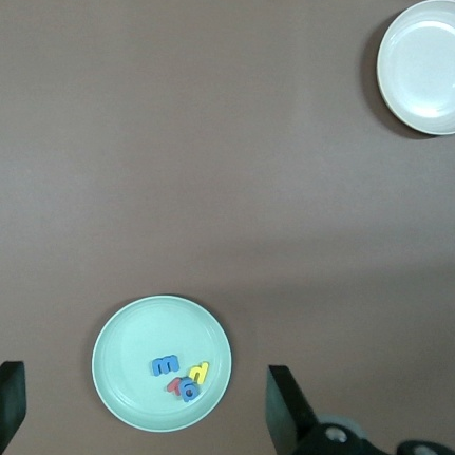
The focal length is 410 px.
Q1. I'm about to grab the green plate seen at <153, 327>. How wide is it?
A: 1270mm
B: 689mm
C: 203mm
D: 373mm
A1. C: 203mm

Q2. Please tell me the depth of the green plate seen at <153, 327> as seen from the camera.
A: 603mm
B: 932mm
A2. A: 603mm

